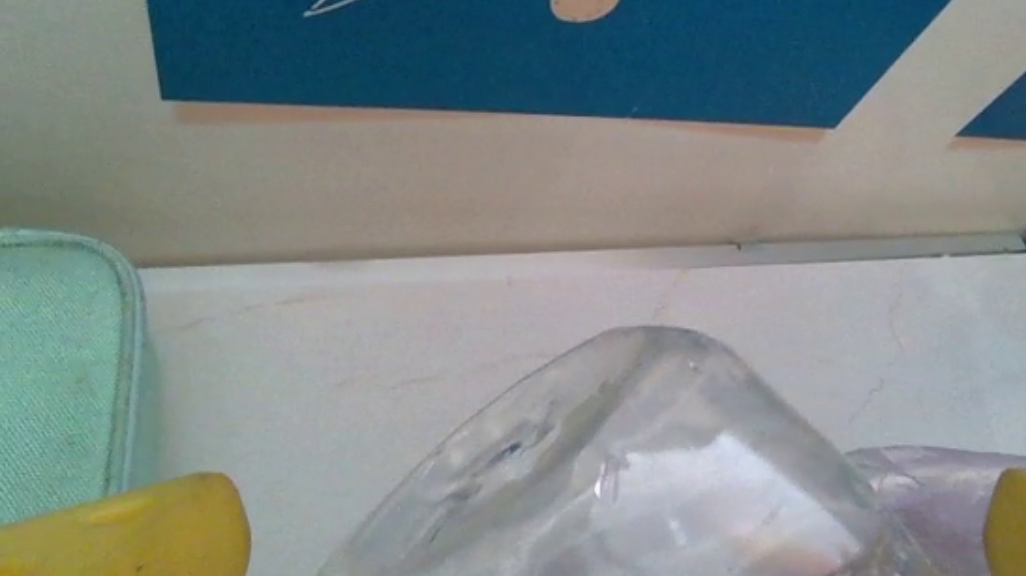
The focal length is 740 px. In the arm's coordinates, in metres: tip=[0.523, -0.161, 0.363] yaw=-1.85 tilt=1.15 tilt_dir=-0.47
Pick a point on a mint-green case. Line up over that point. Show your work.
Mint-green case: at (72, 312)
Spot straight below the gripper: below the image
Gap right in the image ≈ -0.155 m
Gap up in the image ≈ 0.140 m
Image right, in the arm's axes = (cos(yaw), sin(yaw)) = (cos(-1.85), sin(-1.85)) = (-0.276, -0.961)
Image up, in the arm's axes = (-sin(yaw), cos(yaw)) = (0.961, -0.276)
Move = gap right · image right + gap up · image up = -0.155 · (-0.276, -0.961) + 0.140 · (0.961, -0.276) = (0.177, 0.110) m
New position = tip + move = (0.523, -0.161) + (0.177, 0.110) = (0.700, -0.051) m
Distance to move = √(0.177² + 0.110²) = 0.208 m
Lined up before moving (within 0.02 m)? 0.208 ≥ 0.02, so no
